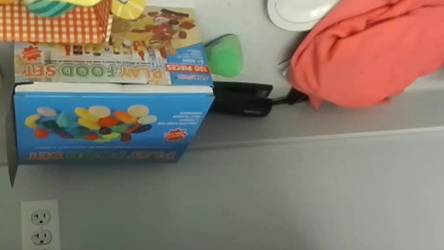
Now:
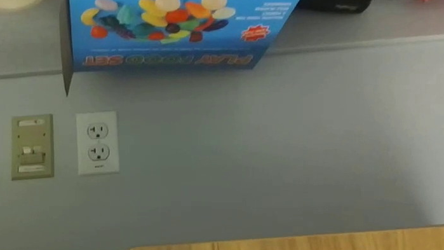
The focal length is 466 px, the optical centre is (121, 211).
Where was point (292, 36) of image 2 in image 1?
[210, 134]
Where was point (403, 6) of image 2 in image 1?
[299, 111]
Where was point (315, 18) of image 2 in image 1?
[228, 120]
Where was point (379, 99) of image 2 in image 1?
[286, 188]
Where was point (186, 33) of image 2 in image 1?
[117, 134]
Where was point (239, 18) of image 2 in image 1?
[160, 123]
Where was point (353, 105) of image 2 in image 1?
[265, 193]
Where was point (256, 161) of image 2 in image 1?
[185, 243]
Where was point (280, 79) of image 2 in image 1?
[202, 170]
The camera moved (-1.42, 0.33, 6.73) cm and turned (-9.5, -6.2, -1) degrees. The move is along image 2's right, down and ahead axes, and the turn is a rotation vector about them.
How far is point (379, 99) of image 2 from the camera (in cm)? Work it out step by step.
Match in image 1: (286, 188)
Lens distortion: small
Without the rotation = (286, 188) rotated by (9.5, 6.2, 1) degrees = (351, 110)
Parallax in x = 351 - 379 = -28 px
Pixels from centre = 351 - 121 = 230 px
Depth = (focal length * move right - pixels from centre * move ahead) / parallax = (466 * (-1.42) - 230 * 6.73) / (-28) = (-661.72 - 1547.9) / (-28) = -2209.62 / (-28) = 78.9 cm
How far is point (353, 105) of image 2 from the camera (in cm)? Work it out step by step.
Match in image 1: (265, 193)
Lens distortion: small
Without the rotation = (265, 193) rotated by (9.5, 6.2, 1) degrees = (327, 115)
Parallax in x = 327 - 353 = -26 px
Pixels from centre = 327 - 121 = 206 px
Depth = (focal length * move right - pixels from centre * move ahead) / parallax = (466 * (-1.42) - 206 * 6.73) / (-26) = (-661.72 - 1386.38) / (-26) = -2048.1 / (-26) = 78.8 cm
